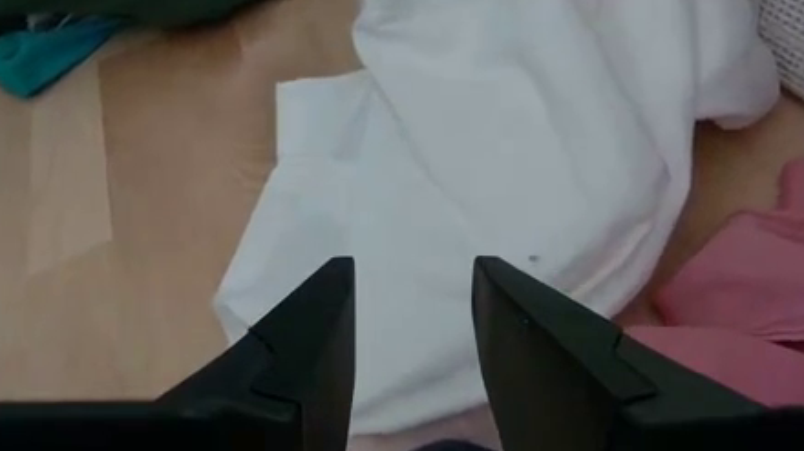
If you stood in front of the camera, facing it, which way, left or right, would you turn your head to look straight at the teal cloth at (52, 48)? Right.
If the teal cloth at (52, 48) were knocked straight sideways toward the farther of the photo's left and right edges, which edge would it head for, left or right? Right.
